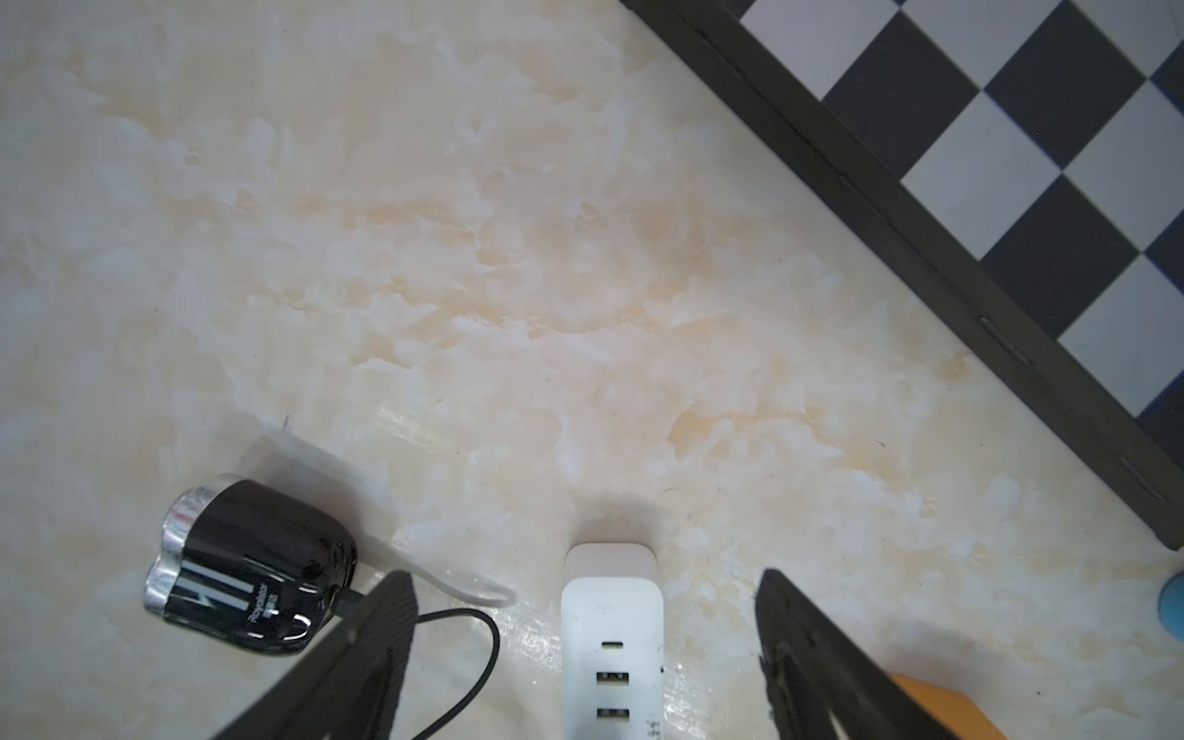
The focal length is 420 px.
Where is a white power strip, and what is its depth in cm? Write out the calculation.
Pixel: (610, 605)
Endpoints: (561, 641), (663, 641)
Apparent size = 663 - 561 = 102 px
True size: about 3.9 cm
Depth = focal length * true size / apparent size = 420 * 3.9 / 102 = 16.1 cm
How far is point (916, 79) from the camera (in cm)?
13.1
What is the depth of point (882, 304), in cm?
17.2
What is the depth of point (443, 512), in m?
0.185
